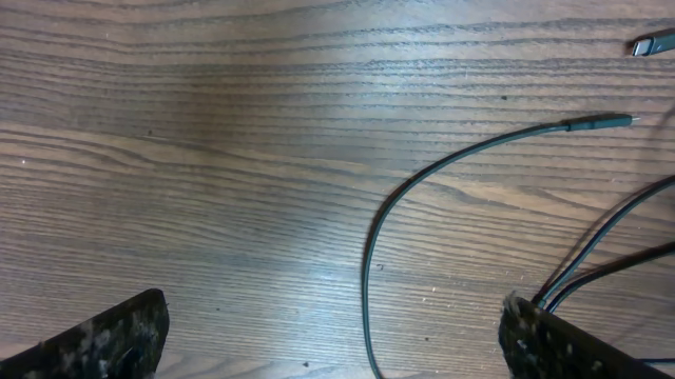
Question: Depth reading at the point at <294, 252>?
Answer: 0.230 m.

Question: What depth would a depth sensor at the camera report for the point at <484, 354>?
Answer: 0.270 m.

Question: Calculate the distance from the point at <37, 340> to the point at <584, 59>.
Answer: 0.406 m.

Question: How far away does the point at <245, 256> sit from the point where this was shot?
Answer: 0.229 m.

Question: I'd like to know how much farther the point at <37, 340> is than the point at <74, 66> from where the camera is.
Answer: 0.060 m.

